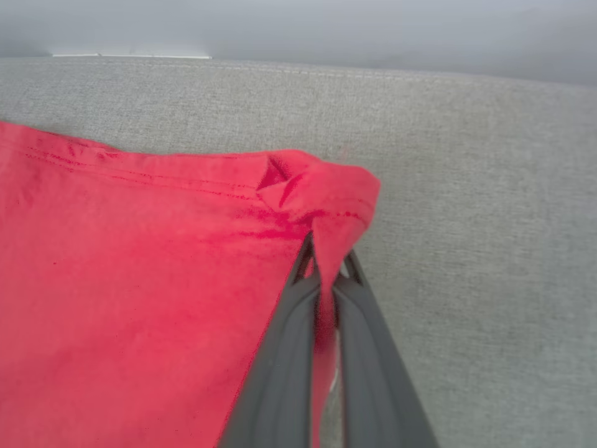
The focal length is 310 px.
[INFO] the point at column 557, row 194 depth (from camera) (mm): 169
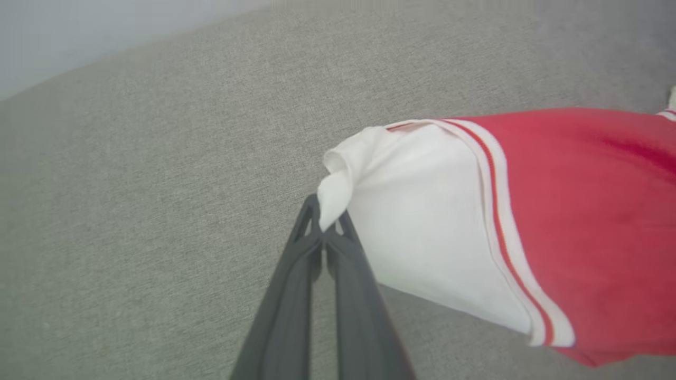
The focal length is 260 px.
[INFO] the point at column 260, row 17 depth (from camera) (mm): 277
